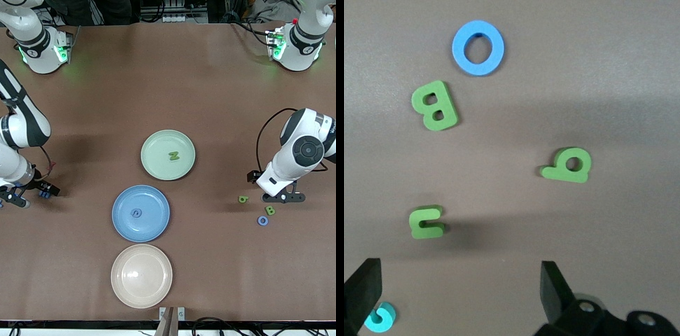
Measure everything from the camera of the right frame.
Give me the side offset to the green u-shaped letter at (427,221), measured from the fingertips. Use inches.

Close to 1.2 in to the left.

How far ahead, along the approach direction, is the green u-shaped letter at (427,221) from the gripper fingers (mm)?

46 mm in the pointing direction.

